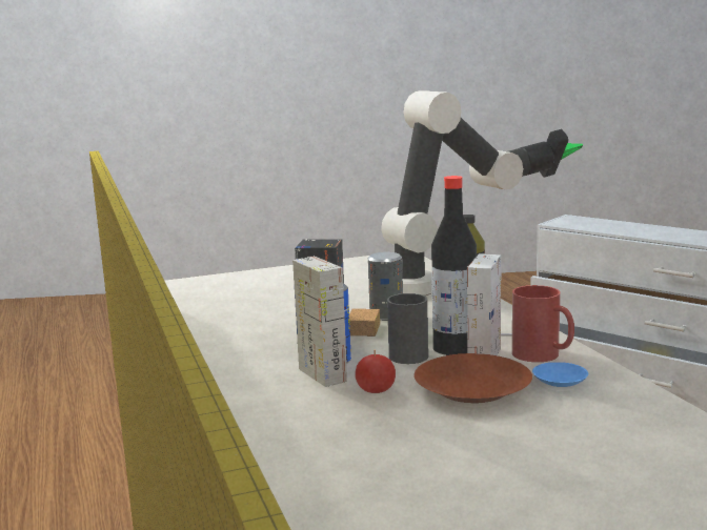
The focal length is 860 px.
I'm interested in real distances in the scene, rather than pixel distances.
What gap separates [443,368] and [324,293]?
23.3cm

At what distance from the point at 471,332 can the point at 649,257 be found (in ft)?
3.841

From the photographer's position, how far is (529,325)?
1416 mm

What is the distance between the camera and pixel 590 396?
1287 millimetres

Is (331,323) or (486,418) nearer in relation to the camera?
(486,418)

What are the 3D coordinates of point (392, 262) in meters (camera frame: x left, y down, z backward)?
(-0.075, -0.005, -1.637)

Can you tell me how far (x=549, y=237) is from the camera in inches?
101.79

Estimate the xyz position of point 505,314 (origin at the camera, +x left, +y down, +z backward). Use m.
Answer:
(-0.295, 0.097, -1.673)

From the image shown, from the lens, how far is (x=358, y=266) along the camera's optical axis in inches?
81.33

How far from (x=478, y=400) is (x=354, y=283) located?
70.7 centimetres

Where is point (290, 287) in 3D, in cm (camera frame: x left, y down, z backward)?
(13.8, 5.0, -191.4)

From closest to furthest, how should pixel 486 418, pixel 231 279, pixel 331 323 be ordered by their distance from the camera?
pixel 486 418, pixel 331 323, pixel 231 279

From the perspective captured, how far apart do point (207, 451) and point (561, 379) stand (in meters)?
0.929

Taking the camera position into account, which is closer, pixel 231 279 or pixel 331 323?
pixel 331 323

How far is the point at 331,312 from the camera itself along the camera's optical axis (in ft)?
4.395

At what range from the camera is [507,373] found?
4.459 feet

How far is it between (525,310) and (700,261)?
109.4 cm

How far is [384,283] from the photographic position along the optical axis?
1.644m

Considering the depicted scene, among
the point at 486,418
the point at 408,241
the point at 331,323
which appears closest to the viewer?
the point at 486,418

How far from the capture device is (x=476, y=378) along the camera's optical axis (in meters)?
1.364

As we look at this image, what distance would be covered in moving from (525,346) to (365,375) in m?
0.296

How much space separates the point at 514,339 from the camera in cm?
144.6
